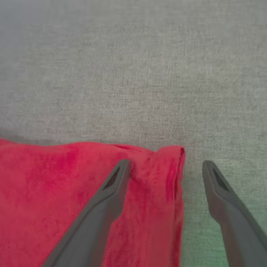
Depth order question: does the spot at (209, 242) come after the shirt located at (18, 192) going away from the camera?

no

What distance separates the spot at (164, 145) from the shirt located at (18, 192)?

96 millimeters

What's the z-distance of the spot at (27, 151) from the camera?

128 millimeters

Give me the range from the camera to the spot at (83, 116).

145 millimeters

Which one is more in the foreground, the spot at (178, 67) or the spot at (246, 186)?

the spot at (246, 186)

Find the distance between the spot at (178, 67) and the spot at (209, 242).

124 millimeters

